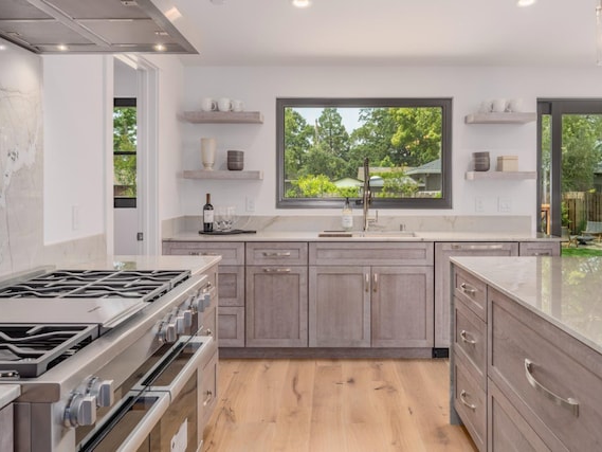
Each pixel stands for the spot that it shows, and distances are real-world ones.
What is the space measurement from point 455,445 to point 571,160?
2963 millimetres

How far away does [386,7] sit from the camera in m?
3.13

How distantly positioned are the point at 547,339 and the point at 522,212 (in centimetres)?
321

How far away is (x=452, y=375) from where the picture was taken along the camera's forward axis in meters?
2.65

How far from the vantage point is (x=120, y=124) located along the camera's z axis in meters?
5.21

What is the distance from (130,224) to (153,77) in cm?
185

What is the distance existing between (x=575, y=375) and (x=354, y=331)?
8.63 feet

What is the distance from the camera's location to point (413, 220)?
4.43 meters

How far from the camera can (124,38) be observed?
1.87 meters

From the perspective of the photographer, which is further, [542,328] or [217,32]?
[217,32]

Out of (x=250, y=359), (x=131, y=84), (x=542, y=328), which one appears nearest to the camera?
(x=542, y=328)

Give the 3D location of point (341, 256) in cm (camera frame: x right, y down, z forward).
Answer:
(29, 22, 386)

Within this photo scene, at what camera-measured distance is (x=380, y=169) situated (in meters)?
4.54

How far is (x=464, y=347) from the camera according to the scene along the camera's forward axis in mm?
2424

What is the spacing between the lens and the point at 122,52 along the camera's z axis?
2.03 m

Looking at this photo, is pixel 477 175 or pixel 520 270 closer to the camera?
pixel 520 270

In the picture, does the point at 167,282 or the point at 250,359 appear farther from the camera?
the point at 250,359

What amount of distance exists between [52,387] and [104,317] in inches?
14.6

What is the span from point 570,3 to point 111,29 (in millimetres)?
2597

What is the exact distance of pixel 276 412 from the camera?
9.56 feet

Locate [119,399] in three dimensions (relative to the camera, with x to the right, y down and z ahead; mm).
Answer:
(-410, 391, 1208)

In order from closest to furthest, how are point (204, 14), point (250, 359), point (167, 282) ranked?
point (167, 282) → point (204, 14) → point (250, 359)

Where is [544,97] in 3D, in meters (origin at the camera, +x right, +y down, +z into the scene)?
(2.03, -1.07, 4.38)
